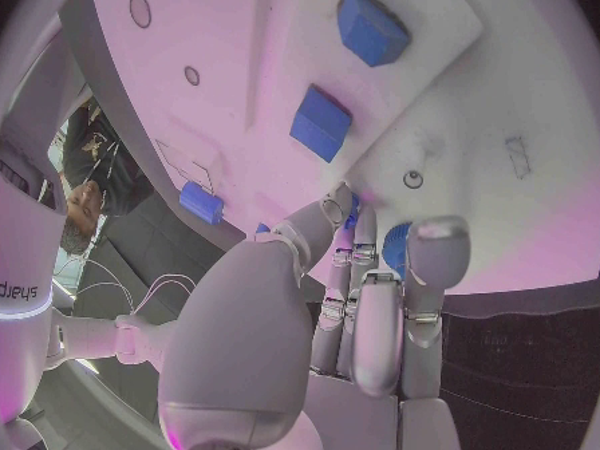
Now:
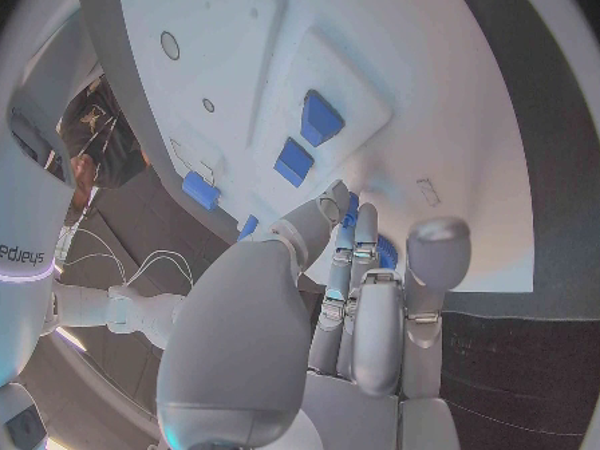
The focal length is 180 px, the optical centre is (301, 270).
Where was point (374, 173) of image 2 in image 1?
[444, 132]
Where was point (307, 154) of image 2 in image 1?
[342, 108]
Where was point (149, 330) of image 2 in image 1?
[157, 360]
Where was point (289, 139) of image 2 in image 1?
[312, 88]
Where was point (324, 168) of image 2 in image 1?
[371, 127]
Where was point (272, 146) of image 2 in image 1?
[284, 112]
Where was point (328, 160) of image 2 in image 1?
[378, 112]
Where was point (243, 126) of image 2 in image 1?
[239, 90]
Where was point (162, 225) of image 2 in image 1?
[173, 248]
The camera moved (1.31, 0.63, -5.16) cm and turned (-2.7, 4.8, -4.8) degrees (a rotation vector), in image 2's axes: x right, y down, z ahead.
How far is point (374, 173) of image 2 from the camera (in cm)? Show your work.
In image 1: (444, 132)
Lens distortion: too large to triangulate
Depth: about 11.2 cm
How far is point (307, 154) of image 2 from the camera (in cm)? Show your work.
In image 1: (342, 108)
Lens distortion: too large to triangulate
Depth: about 11.6 cm
